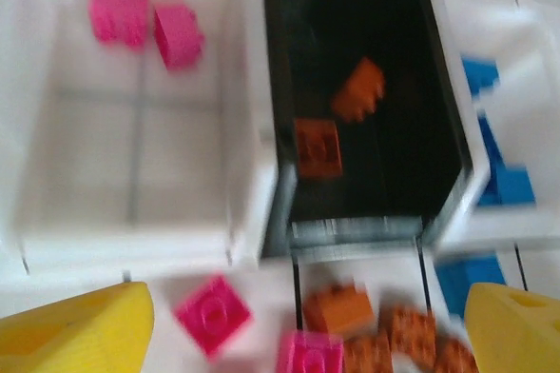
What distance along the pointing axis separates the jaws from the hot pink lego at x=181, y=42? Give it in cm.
17.1 cm
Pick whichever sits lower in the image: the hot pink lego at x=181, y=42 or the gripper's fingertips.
The gripper's fingertips
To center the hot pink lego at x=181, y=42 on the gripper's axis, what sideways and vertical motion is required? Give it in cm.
Left by 7.7 cm, up by 3.7 cm
